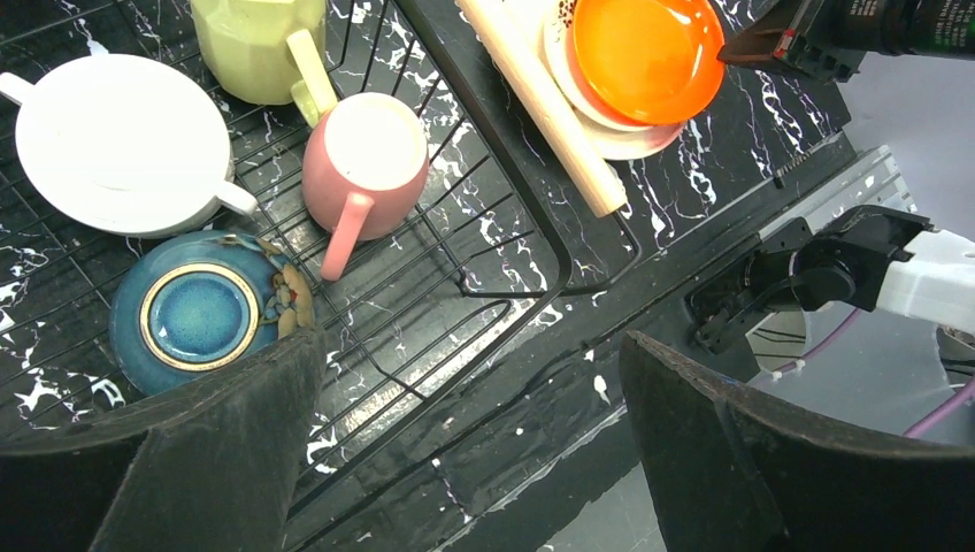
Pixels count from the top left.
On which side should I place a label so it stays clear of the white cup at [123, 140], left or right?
right
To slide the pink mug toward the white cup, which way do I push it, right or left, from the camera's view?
left
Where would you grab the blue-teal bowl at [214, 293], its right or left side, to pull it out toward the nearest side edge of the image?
left
